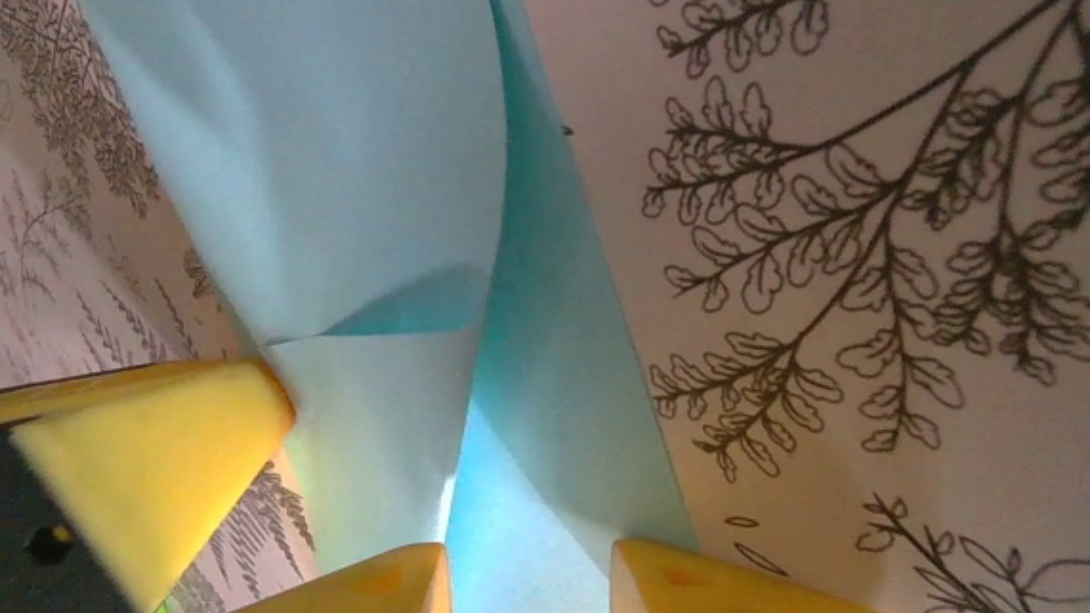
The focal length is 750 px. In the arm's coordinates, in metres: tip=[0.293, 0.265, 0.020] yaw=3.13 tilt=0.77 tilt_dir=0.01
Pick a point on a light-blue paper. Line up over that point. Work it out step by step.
Light-blue paper: at (302, 8)
Spot straight below the gripper: (572, 543)
Error right in the picture ~ -0.042 m
Error up in the picture ~ 0.065 m
Picture right, in the arm's axes = (cos(yaw), sin(yaw)) = (cos(3.13), sin(3.13)) = (-1.000, 0.012)
Picture up, in the arm's axes = (-sin(yaw), cos(yaw)) = (-0.012, -1.000)
Move = error right * picture right + error up * picture up = -0.042 * (-1.000, 0.012) + 0.065 * (-0.012, -1.000) = (0.041, -0.066) m
Target = tip + move = (0.293, 0.265) + (0.041, -0.066) = (0.334, 0.199) m
Distance to move = sqrt(0.041**2 + (-0.066)**2) = 0.078 m
Lined up before moving (within 0.02 m)? 0.078 >= 0.02, so no
